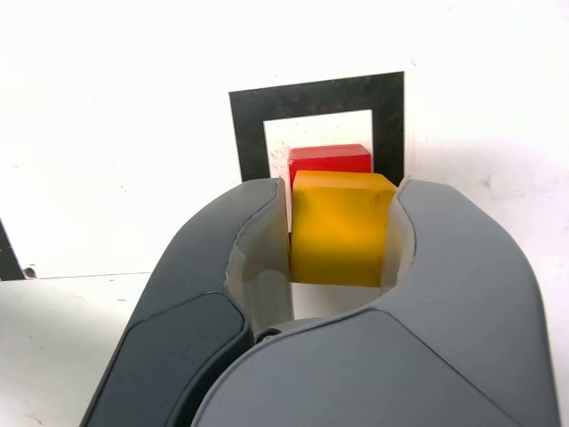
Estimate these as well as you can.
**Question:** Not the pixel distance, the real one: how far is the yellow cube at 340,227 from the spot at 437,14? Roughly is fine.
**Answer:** 134 mm

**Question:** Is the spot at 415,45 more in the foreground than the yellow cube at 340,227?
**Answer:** nope

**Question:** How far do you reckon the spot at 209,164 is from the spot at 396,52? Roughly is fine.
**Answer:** 123 mm

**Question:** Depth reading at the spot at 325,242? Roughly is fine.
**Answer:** 124 mm

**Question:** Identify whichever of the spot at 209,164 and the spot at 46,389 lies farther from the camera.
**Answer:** the spot at 46,389

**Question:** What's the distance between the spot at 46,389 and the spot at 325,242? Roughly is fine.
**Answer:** 296 mm

